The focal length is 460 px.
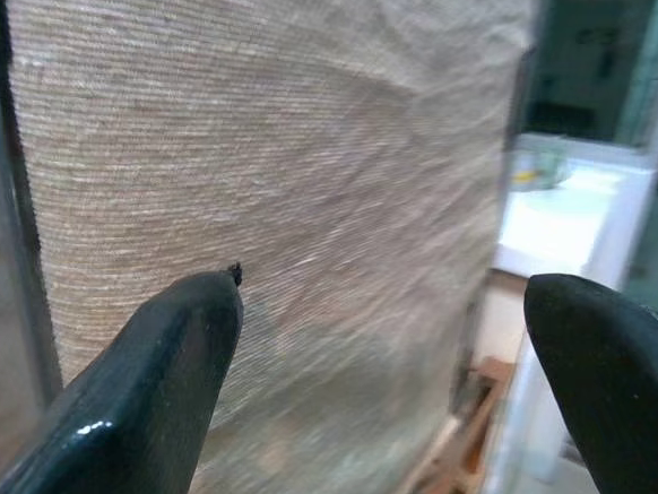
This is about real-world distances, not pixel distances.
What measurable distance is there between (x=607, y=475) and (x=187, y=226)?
0.340ft

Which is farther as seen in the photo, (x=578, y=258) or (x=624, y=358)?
(x=578, y=258)

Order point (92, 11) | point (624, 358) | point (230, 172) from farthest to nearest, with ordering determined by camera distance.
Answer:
point (230, 172), point (92, 11), point (624, 358)

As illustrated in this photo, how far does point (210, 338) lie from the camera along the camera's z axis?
8.3 cm

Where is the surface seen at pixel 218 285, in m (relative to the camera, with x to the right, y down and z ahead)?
(-0.022, 0.008, 0.090)

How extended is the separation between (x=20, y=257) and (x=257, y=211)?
0.059 metres

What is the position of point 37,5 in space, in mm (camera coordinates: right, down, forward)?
(-58, -49, 93)

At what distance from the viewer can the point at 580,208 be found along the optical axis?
761 millimetres

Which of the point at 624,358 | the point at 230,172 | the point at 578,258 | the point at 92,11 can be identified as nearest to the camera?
the point at 624,358

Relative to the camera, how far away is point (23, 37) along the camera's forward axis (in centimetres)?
9.4

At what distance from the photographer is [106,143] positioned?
106 mm

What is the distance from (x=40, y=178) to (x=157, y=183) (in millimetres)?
25

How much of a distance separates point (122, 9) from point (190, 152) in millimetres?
33

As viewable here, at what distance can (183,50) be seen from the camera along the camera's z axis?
0.352 feet

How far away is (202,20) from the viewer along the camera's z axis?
108 millimetres

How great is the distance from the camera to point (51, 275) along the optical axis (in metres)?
0.112

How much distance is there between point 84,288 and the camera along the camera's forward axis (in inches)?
4.50

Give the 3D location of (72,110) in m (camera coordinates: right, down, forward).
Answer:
(-0.056, -0.030, 0.101)

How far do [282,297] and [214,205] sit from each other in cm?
4.4

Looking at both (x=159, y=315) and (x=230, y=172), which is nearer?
(x=159, y=315)

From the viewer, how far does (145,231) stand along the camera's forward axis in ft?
0.376

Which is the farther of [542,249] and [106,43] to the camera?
[542,249]
